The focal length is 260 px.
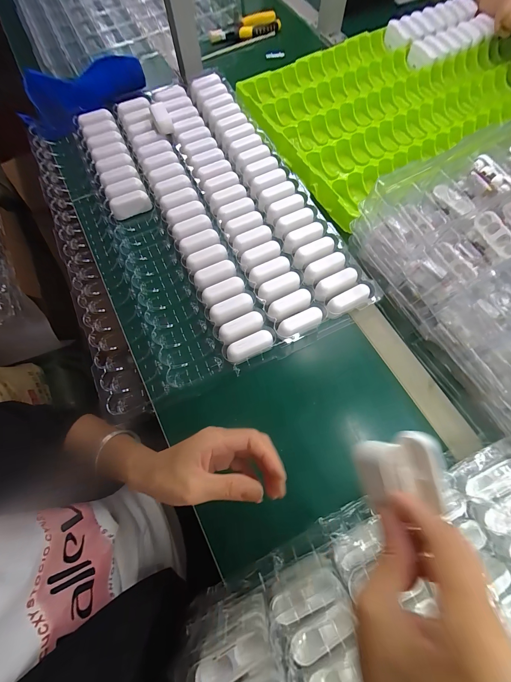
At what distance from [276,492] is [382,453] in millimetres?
107

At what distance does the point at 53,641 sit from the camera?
0.580 ft

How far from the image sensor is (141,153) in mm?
455

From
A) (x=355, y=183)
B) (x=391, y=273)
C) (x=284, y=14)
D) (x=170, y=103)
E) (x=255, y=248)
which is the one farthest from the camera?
(x=284, y=14)

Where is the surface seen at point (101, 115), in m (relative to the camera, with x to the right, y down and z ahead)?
(-0.281, -0.412, 0.475)

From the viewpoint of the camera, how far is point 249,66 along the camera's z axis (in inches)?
25.96

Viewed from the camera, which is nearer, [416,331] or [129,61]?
[416,331]

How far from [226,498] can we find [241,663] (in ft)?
0.45

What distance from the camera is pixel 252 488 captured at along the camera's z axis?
0.742 feet

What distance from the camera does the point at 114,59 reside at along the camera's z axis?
52.3 cm

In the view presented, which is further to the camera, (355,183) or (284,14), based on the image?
(284,14)

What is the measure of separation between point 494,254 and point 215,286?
0.36 meters

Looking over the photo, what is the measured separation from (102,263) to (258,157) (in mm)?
309

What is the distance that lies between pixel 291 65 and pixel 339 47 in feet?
0.36

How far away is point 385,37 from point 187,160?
1.656 ft

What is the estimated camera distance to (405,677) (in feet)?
0.41

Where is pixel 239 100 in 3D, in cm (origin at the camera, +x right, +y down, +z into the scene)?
(-3.0, -45.5, 49.3)

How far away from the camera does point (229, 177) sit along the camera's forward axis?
1.403 ft

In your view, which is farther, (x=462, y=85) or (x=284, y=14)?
(x=284, y=14)

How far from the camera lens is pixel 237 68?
656 millimetres

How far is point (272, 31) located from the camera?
0.59 metres

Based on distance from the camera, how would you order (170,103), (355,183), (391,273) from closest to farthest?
1. (391,273)
2. (355,183)
3. (170,103)

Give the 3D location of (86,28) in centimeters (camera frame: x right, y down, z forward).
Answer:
(-41.0, -75.7, 63.2)
